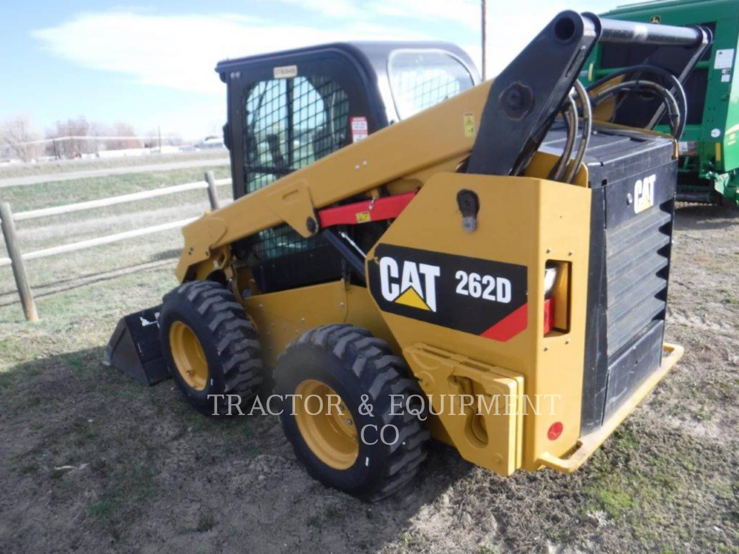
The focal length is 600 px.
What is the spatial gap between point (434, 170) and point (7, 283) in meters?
7.14

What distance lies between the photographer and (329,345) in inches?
107

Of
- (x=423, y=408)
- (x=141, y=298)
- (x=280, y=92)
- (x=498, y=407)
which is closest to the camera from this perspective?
(x=498, y=407)

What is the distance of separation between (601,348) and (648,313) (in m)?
0.58

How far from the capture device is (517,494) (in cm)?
284

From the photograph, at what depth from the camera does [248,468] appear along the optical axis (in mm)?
3221

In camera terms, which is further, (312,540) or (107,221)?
(107,221)

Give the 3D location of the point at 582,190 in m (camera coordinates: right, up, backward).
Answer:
(0.77, 0.32, -2.18)

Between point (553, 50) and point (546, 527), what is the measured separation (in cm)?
196

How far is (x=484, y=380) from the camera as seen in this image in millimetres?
2240

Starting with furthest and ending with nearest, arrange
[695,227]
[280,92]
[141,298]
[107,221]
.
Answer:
1. [107,221]
2. [695,227]
3. [141,298]
4. [280,92]

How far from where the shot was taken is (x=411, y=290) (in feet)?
8.31

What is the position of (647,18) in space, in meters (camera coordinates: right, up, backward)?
(3.97, 3.70, -8.59)

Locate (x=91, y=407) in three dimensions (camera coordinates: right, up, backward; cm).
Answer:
(-184, -87, -400)

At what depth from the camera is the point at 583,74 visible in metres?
9.39

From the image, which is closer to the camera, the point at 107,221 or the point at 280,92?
the point at 280,92

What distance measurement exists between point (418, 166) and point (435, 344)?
742 millimetres

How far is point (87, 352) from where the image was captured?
4.90 m

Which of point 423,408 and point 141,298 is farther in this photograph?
point 141,298

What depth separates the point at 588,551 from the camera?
2488 millimetres

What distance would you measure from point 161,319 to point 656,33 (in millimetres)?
3167

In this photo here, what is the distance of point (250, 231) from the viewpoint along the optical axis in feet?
11.3

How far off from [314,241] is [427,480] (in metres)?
1.40
